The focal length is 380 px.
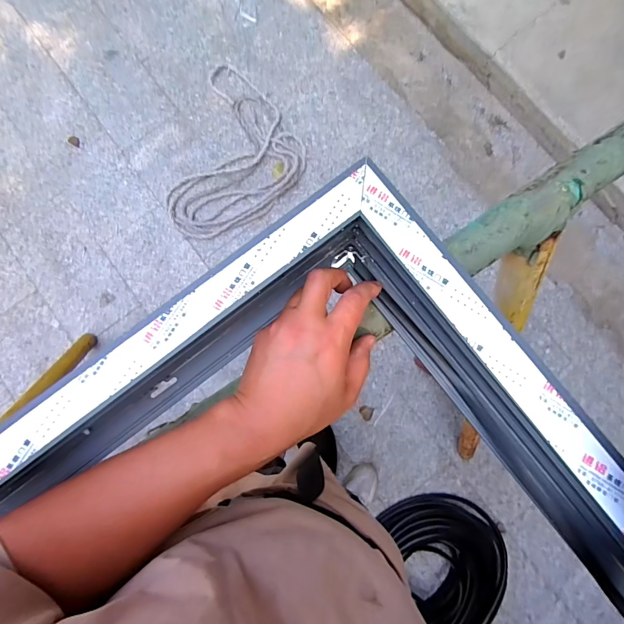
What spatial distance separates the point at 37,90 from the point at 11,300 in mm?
912

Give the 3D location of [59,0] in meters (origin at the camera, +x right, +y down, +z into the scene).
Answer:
(-1.143, -1.413, 1.736)

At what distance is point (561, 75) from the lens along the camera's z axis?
154.8 centimetres

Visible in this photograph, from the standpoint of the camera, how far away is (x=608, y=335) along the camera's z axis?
1.463 meters

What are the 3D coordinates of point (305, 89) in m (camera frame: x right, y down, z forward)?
(-0.029, -0.951, 1.639)

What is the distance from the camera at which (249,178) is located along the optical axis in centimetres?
156.8

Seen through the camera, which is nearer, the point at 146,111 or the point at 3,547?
the point at 3,547

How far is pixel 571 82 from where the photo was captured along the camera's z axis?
1537 millimetres

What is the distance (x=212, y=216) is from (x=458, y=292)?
1.380 metres

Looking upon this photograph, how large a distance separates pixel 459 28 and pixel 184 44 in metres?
1.185

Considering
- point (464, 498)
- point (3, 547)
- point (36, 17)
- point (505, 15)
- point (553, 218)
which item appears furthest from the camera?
point (36, 17)

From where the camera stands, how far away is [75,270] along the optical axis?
149.4 centimetres

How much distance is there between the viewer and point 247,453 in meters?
0.310

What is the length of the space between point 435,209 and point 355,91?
0.621 m

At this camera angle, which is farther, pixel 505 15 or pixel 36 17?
pixel 36 17

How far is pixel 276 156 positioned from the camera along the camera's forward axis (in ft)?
5.177

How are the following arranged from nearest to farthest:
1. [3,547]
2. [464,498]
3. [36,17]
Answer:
1. [3,547]
2. [464,498]
3. [36,17]

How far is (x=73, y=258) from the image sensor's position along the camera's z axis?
1.509 meters

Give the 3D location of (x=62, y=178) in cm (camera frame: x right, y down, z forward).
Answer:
(-101.8, -54.3, 155.8)

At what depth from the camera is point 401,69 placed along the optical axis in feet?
5.409

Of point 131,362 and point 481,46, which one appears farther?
point 481,46

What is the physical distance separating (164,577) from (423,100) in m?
1.847

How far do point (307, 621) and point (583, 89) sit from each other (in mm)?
1994
